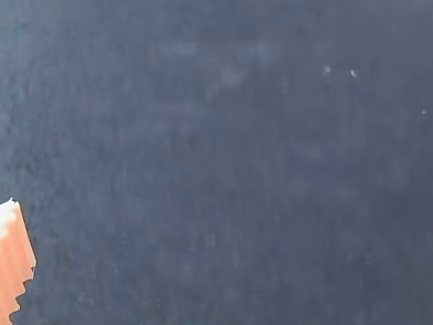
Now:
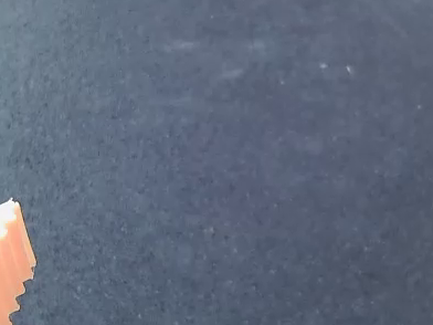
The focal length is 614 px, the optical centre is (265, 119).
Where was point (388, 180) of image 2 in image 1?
[390, 190]
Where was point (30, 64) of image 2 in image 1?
[29, 68]
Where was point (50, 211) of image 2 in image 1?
[50, 220]
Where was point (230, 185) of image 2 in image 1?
[232, 194]
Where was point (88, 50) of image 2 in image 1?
[88, 54]
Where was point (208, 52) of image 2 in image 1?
[209, 57]
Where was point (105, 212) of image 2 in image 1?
[106, 221]
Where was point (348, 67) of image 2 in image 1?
[352, 73]
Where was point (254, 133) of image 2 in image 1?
[256, 140]
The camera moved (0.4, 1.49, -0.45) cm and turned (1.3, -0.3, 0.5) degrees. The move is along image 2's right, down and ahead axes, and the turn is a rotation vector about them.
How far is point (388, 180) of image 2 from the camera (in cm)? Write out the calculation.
Match in image 1: (390, 190)
Lens distortion: small
With the camera's turn undone = (390, 190) rotated by (-1.3, 0.3, -0.5) degrees = (394, 203)
Parallax in y = 203 - 180 = 23 px
Pixels from centre = 203 - 119 = 84 px
Depth = (focal length × move down - pixels from centre × move ahead) / parallax = (614 × 1.49 - 84 × (-0.45)) / 23 = (914.86 - (-37.8)) / 23 = 952.66 / 23 = 41.4 cm
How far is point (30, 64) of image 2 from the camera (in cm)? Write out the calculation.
Match in image 1: (29, 68)
Lens distortion: too large to triangulate
Estimated depth ≈ 44.4 cm
